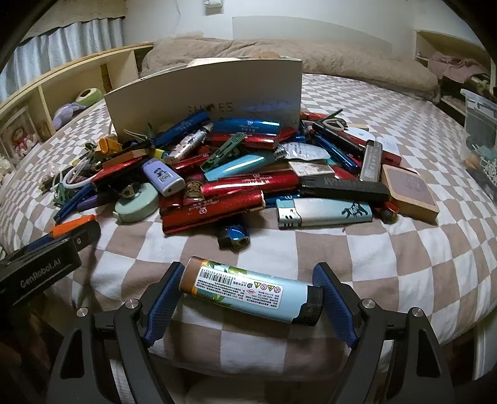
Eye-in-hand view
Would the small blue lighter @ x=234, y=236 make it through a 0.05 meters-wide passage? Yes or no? Yes.
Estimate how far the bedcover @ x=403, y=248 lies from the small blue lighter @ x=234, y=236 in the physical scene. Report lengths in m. 0.134 meters.
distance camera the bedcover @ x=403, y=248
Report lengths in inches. 4.5 inches.
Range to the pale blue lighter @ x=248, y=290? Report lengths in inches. 3.8 inches.
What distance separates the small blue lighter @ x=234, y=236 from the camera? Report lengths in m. 0.130 meters.
